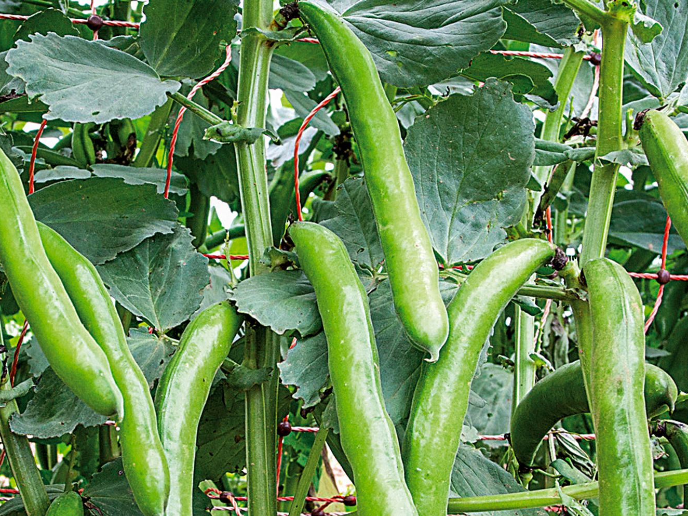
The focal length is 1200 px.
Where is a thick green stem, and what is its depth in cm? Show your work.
Position in the image: (601, 169)
Edge pixels: (589, 394), (617, 20)
Size in the image = √((617 − 589)² + (394 − 20)²) = 375 px
Physical size ≈ 16.1 cm
Depth = focal length × physical size ÷ size in the image = 1200 × 16.1 ÷ 375 = 51.5 cm
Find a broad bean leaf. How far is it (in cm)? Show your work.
Position in the image: (472, 169)
Edge pixels: (456, 263), (490, 79)
Size in the image = √((490 − 456)² + (263 − 79)²) = 187 px
Physical size ≈ 8.1 cm
Depth = focal length × physical size ÷ size in the image = 1200 × 8.1 ÷ 187 = 52.0 cm
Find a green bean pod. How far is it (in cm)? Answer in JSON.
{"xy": [628, 471], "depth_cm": 44.7}
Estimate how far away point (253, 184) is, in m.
0.524
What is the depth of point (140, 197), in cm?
54.2
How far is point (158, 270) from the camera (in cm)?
54.9
